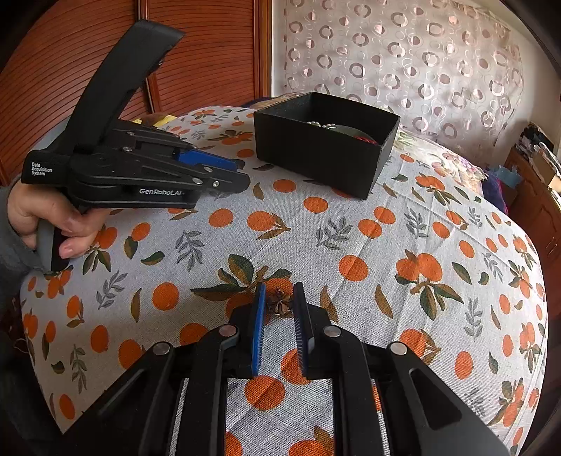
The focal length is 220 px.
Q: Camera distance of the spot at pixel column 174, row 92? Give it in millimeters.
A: 703 millimeters
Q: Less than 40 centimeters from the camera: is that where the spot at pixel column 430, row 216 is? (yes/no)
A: yes
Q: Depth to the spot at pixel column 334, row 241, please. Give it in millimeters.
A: 157 millimeters
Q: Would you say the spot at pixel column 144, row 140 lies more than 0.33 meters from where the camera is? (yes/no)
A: no
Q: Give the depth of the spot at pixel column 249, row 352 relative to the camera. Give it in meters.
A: 0.070 meters
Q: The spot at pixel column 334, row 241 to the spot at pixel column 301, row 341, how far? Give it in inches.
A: 3.7 inches
